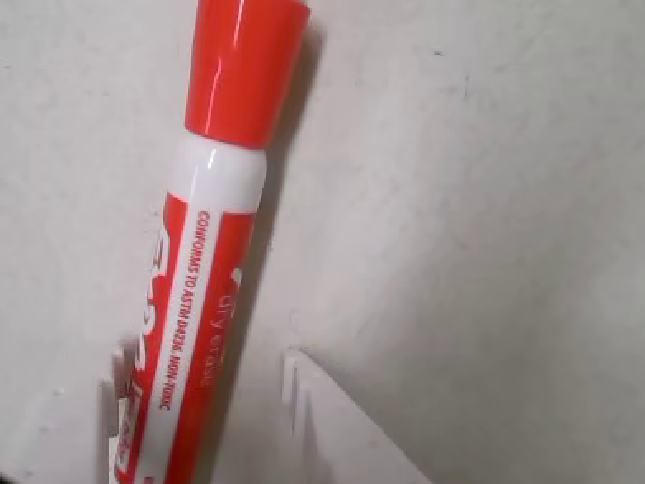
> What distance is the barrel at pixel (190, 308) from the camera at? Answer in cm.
About 12.6cm.
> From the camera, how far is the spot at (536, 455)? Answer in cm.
About 15.6cm.
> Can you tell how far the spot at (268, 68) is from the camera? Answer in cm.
About 11.5cm.
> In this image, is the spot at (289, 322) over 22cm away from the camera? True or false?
False.
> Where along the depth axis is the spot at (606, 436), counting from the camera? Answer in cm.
About 15.6cm.
